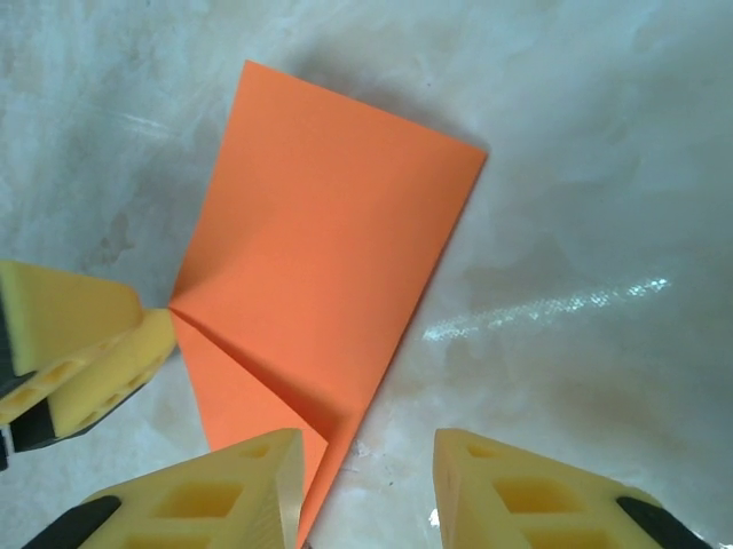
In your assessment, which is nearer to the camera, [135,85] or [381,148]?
[381,148]

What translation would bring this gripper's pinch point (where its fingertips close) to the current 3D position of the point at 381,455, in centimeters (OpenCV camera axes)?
(0.5, 2.7, 6.4)

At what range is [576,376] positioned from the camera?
12.0 cm

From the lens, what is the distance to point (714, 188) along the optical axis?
10.2 centimetres

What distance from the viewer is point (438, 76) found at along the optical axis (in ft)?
0.472

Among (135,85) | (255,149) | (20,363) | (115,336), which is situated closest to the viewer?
(20,363)

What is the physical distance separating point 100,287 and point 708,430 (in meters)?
0.164

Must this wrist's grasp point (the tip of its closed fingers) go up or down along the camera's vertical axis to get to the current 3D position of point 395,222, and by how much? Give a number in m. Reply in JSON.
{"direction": "up", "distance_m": 0.053}

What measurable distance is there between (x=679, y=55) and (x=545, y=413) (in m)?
0.096

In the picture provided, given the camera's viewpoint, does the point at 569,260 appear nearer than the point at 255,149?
Yes

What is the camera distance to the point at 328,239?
0.483 feet

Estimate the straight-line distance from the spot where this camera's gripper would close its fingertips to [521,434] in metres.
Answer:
0.057

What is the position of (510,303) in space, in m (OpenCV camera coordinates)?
(0.042, 0.007, 0.130)

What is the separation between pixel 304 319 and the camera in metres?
0.154

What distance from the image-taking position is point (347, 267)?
5.72 inches

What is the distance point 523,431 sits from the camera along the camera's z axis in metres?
0.128

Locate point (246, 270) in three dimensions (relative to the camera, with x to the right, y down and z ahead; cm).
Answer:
(-4.3, -0.3, 16.1)

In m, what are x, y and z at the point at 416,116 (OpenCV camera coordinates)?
(0.016, -0.054, 0.149)

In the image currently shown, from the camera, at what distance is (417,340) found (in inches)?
5.86

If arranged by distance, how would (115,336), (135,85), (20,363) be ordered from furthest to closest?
(135,85), (115,336), (20,363)

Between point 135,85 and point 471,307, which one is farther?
point 135,85

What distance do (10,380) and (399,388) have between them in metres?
0.109

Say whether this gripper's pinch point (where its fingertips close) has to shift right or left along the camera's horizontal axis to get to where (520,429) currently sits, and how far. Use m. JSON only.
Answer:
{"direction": "right", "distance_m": 0.043}

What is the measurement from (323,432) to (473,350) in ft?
0.195

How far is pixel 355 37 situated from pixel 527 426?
0.145 m

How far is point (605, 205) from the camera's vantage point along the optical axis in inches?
4.54

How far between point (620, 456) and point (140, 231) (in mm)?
254
